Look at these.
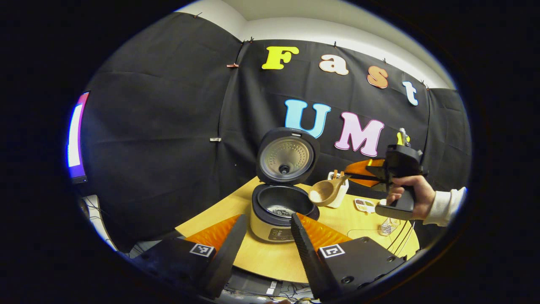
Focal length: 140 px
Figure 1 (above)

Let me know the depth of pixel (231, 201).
59.7 centimeters
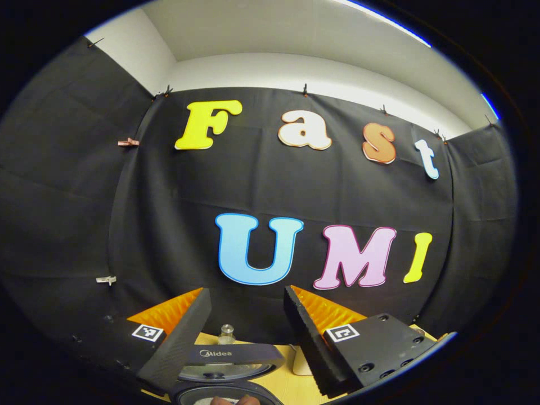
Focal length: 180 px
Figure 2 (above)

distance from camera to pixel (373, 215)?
67.4 centimeters
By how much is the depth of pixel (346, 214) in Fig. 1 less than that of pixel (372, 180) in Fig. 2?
11.8 centimeters
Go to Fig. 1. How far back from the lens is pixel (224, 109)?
99.6 centimeters
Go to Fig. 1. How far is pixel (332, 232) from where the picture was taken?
9.2 centimeters
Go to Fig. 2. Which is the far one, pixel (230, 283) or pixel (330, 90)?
pixel (330, 90)
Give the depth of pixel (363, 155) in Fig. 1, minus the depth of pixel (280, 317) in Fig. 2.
24.8 centimeters
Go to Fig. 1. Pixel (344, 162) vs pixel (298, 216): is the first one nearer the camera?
no
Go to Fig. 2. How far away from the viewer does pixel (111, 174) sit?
57.1 centimeters
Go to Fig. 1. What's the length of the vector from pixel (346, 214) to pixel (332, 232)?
66.6 centimeters
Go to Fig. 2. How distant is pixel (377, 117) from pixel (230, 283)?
119.8 centimeters
